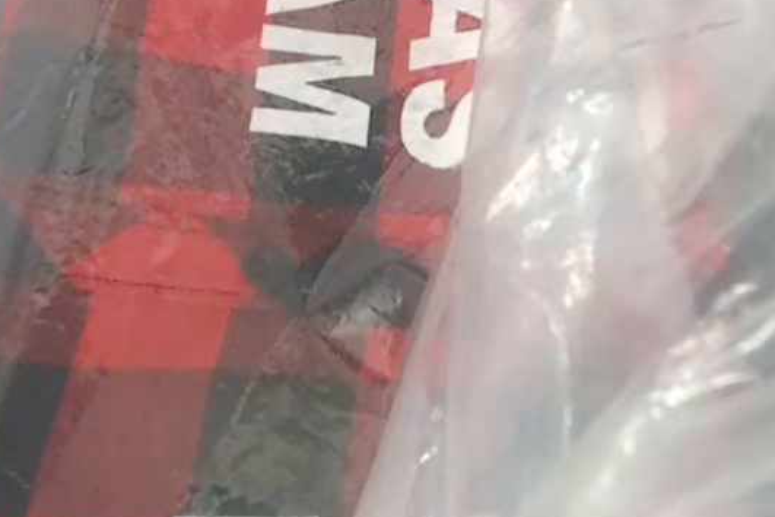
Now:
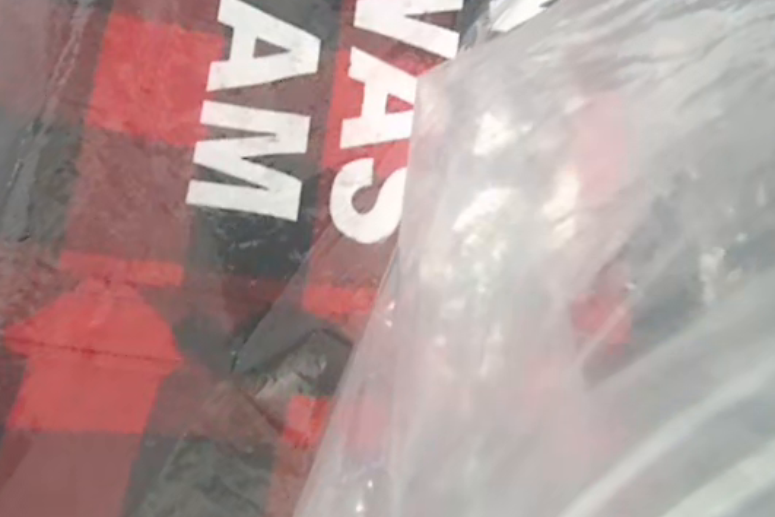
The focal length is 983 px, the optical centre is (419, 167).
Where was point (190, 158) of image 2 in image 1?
[251, 84]
